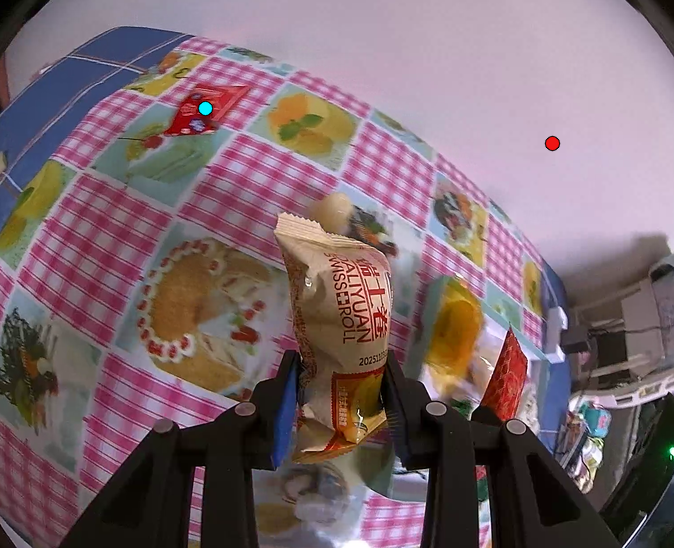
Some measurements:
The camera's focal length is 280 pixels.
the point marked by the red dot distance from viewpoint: 29cm
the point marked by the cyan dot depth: 19cm
